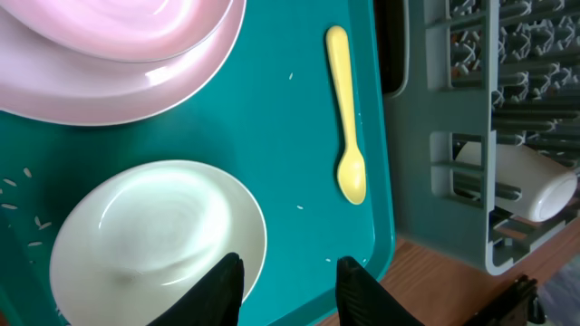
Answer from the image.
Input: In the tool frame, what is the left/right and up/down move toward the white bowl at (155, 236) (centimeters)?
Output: Left: 9.8 cm and down: 6.9 cm
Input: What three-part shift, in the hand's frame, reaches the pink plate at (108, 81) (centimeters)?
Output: Left: 11.4 cm, up: 3.8 cm and forward: 11.6 cm
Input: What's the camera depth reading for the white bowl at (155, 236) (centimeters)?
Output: Approx. 21.3 cm
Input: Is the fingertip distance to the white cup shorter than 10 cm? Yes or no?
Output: No
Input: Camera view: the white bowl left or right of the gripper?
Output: Left
